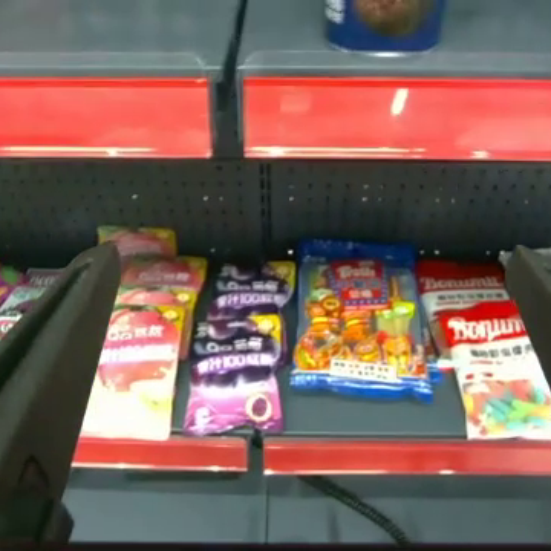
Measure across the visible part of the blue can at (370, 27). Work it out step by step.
Actual span ≈ 5.8 cm
Endpoints: (328, 27), (441, 27)
Span in pixels = 441 − 328 = 113 px
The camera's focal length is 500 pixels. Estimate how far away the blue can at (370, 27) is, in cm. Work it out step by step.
Depth = focal length × actual span ÷ span in pixels = 500 × 5.8 ÷ 113 = 25.7 cm
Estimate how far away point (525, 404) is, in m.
0.568
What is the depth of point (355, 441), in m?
0.560
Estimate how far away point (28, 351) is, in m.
0.093
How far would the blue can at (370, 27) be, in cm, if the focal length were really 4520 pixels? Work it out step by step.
Depth = focal length × actual span ÷ span in pixels = 4520 × 5.8 ÷ 113 = 232.0 cm
